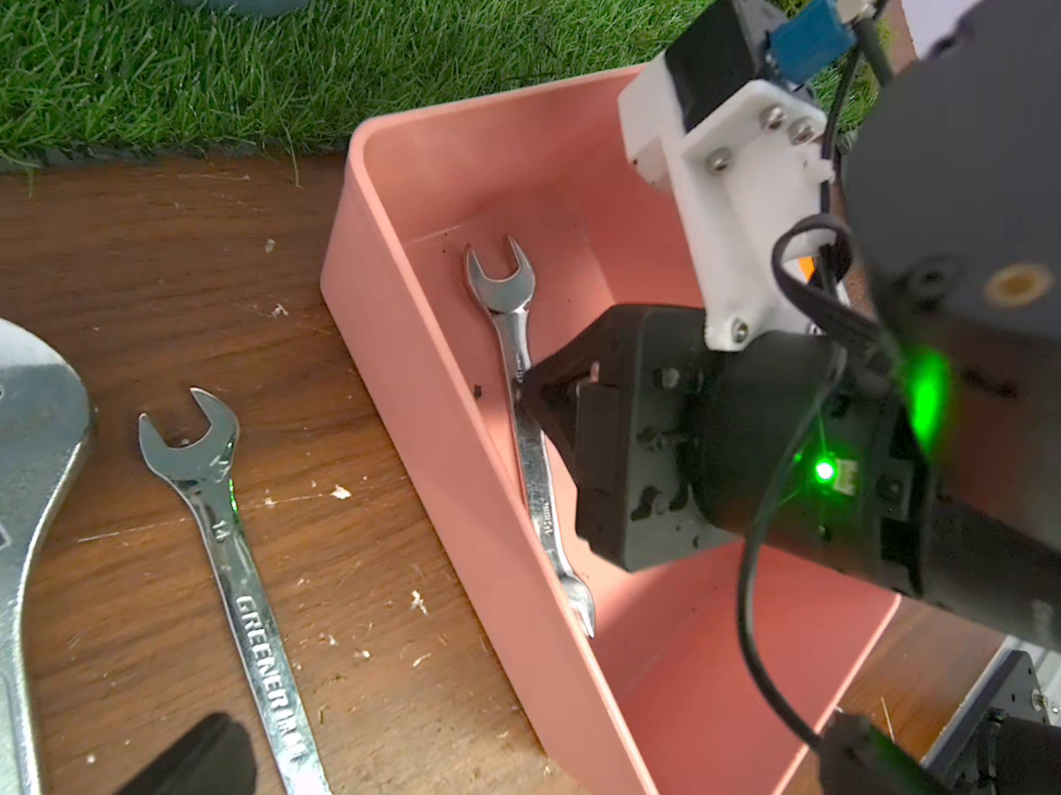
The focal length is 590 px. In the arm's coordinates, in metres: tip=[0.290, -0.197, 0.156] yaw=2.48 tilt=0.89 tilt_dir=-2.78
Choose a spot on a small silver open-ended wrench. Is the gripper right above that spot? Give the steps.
Small silver open-ended wrench: pixel (510, 313)
Going straight down, the gripper lands at: (312, 621)
Offset right in the image ≈ 0.074 m
Offset up in the image ≈ 0.120 m
Image right, in the arm's axes = (cos(yaw), sin(yaw)) = (cos(2.48), sin(2.48)) = (-0.789, 0.614)
Image up, in the arm's axes = (-sin(yaw), cos(yaw)) = (-0.614, -0.789)
Move = offset right × image right + offset up × image up = 0.074 × (-0.789, 0.614) + 0.120 × (-0.614, -0.789) = (-0.132, -0.049) m
New position = tip + move = (0.290, -0.197) + (-0.132, -0.049) = (0.158, -0.246) m
Length of the move = √((-0.132)² + (-0.049)²) = 0.141 m
Lined up (within 0.02 m)? 0.141 ≥ 0.02, so no
